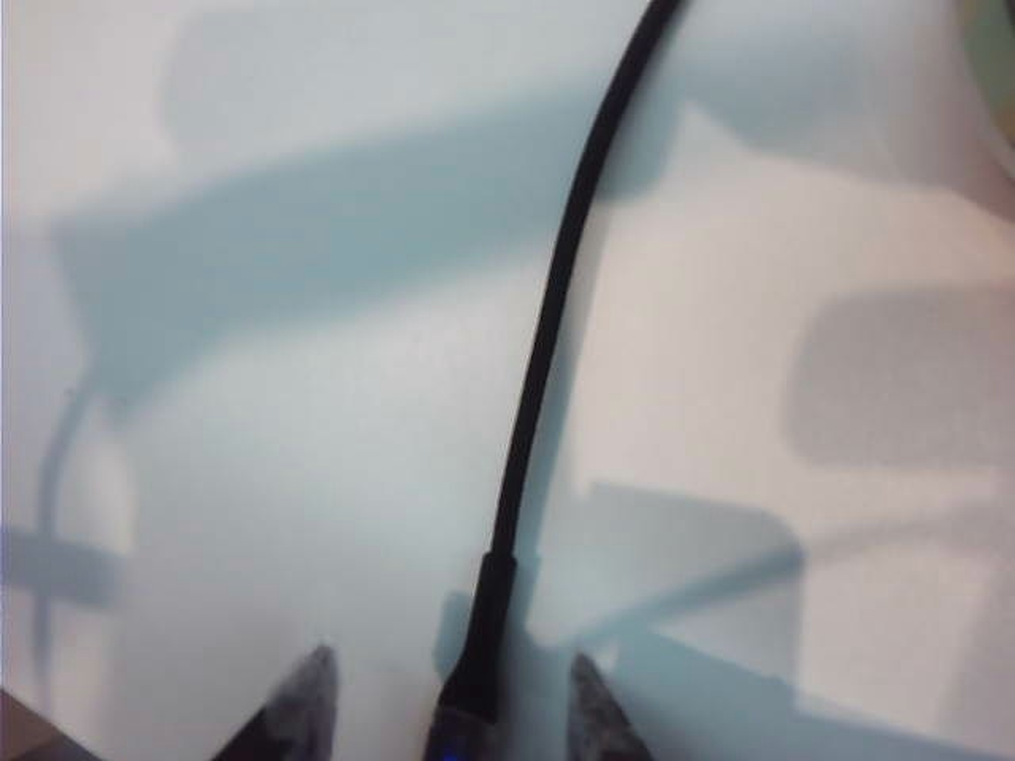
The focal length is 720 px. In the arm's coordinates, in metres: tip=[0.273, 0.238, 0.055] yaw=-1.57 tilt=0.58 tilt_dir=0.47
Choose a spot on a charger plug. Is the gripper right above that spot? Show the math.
Charger plug: pixel (460, 720)
Where the gripper would land: (499, 605)
Offset right in the picture: about -0.005 m
Offset up in the picture: about -0.018 m
Picture right, in the arm's axes = (cos(yaw), sin(yaw)) = (cos(-1.57), sin(-1.57)) = (0.001, -1.000)
Picture up, in the arm's axes = (-sin(yaw), cos(yaw)) = (1.000, 0.001)
Move = offset right * picture right + offset up * picture up = -0.005 * (0.001, -1.000) + (-0.018) * (1.000, 0.001) = (-0.018, 0.005) m
New position = tip + move = (0.273, 0.238) + (-0.018, 0.005) = (0.255, 0.243) m
Distance to move = sqrt((-0.018)^2 + 0.005^2) = 0.019 m
Lined up (within 0.02 m)? 0.019 < 0.02, so yes
